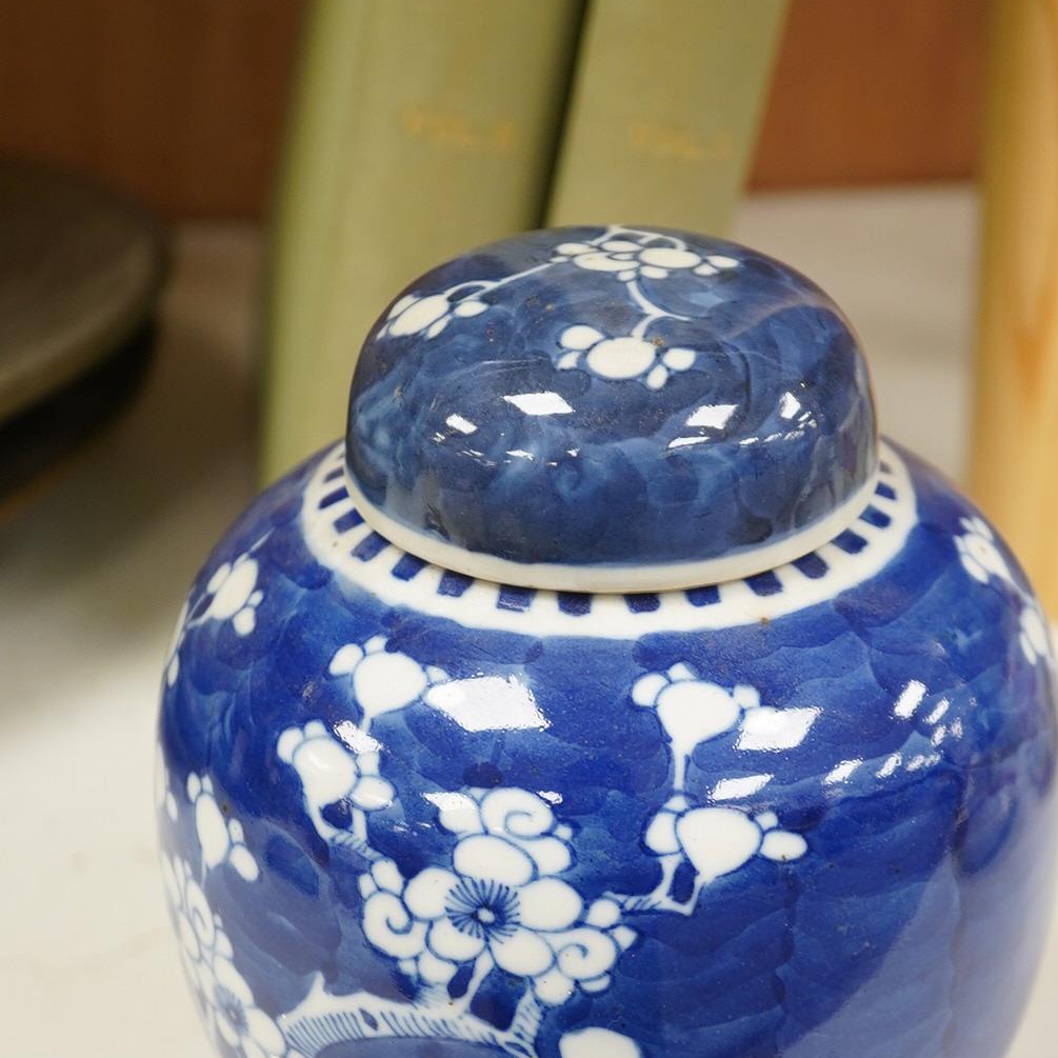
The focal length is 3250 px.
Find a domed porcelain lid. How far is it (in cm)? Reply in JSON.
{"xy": [612, 414], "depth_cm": 45.1}
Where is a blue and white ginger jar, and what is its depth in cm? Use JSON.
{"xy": [607, 793], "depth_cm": 44.2}
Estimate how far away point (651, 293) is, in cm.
46.7
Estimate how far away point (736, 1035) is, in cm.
44.8
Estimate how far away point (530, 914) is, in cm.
44.2
